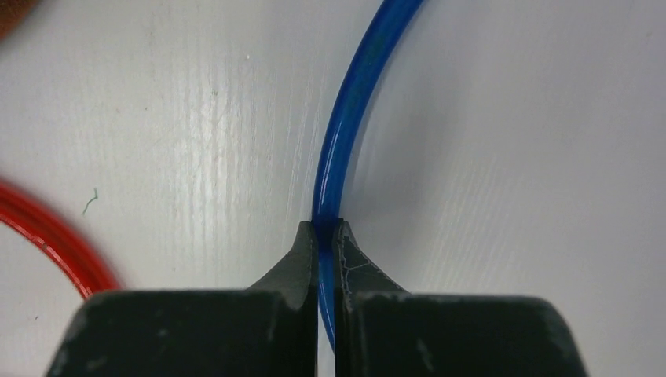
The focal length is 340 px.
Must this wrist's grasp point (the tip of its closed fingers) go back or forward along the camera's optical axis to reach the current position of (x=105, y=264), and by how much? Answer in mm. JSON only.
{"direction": "forward", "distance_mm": 24}

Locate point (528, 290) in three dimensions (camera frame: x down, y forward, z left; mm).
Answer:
(50, 165, -97)

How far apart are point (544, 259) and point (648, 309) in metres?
0.06

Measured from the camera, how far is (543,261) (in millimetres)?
160

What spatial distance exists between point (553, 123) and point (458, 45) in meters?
0.05

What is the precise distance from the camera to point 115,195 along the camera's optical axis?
162mm

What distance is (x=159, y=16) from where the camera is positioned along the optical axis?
0.14m

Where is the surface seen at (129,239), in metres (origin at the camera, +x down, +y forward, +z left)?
(0.025, 0.170, 0.102)

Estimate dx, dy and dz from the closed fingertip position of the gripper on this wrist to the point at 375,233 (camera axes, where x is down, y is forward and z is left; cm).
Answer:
(0.4, 1.1, -2.2)

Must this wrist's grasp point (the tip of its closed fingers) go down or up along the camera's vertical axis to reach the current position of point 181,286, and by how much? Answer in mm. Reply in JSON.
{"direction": "down", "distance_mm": 34}

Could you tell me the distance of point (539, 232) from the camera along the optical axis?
6.11 inches

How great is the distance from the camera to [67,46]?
0.462ft

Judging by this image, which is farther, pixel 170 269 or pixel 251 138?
pixel 170 269

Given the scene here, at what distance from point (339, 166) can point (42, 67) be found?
0.13 m

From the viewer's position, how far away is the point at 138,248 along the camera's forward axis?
17.1 cm

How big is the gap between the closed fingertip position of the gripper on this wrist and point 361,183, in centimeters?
2.5

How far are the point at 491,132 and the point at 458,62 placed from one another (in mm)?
32

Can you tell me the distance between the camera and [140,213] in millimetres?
164

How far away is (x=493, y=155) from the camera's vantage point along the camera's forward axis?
145 millimetres

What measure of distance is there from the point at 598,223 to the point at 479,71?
8.9cm

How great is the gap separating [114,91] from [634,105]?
0.22m

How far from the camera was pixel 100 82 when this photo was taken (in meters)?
0.14

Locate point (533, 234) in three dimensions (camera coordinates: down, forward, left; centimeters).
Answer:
(2.1, 15.6, -9.3)

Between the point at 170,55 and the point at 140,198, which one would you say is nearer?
the point at 170,55

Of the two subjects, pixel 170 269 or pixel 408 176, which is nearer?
pixel 408 176
